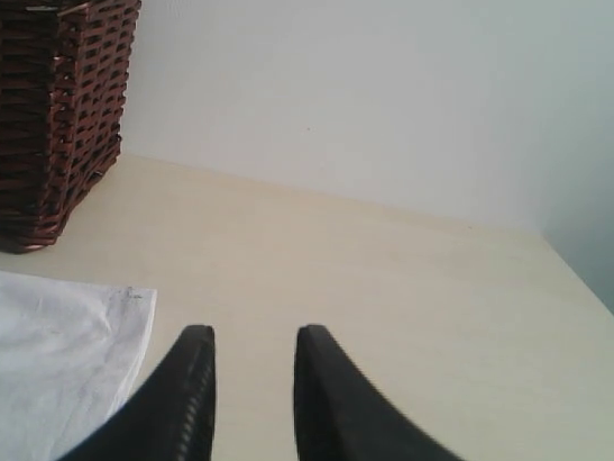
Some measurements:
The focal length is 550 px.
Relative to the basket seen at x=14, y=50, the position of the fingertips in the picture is lower.
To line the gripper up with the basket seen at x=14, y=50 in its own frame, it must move 0.042 metres up.
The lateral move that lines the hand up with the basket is 0.159 metres left.
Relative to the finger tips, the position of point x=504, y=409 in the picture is lower.
